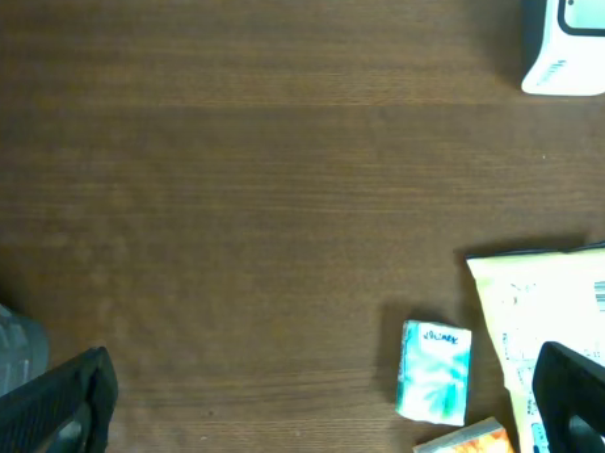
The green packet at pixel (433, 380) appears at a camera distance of 34.0cm.
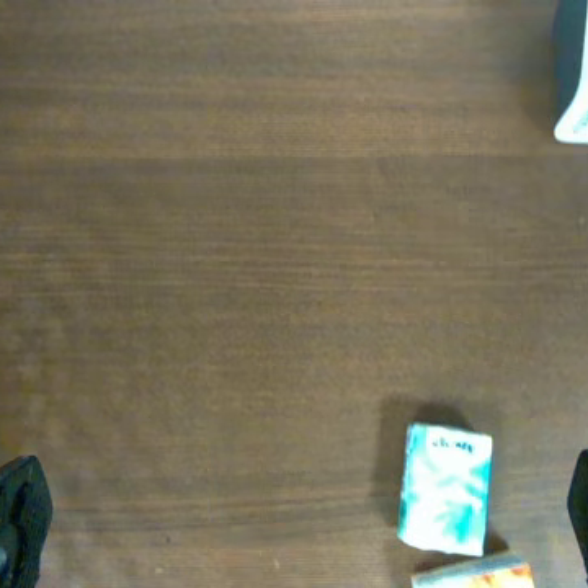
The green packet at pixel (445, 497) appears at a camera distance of 34.0cm.
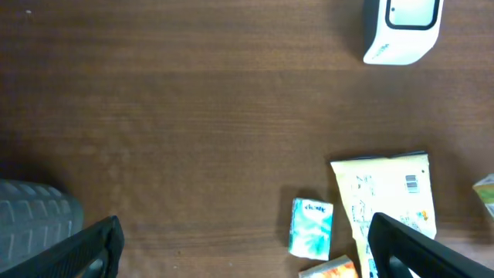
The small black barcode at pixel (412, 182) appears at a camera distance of 34.7cm.
